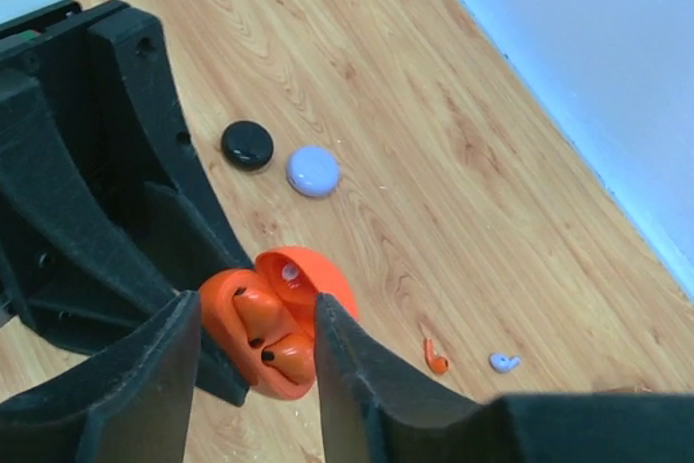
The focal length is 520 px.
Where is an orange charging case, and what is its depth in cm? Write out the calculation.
Position in the image: (257, 312)
Edge pixels: (231, 357), (340, 270)
Apparent span = sqrt((340 - 231)^2 + (357 - 270)^2) = 139 px
Actual span: about 4.4 cm
Depth = focal length * actual span / apparent span = 520 * 4.4 / 139 = 16.5 cm
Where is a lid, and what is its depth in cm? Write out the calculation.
Position in the image: (299, 274)
Edge pixels: (286, 304), (334, 266)
Apparent span = sqrt((334 - 286)^2 + (304 - 266)^2) = 61 px
Actual span: about 2.0 cm
Depth = focal length * actual span / apparent span = 520 * 2.0 / 61 = 17.0 cm
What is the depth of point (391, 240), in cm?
50.2
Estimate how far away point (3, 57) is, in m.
0.135
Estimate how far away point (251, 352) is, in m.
0.162
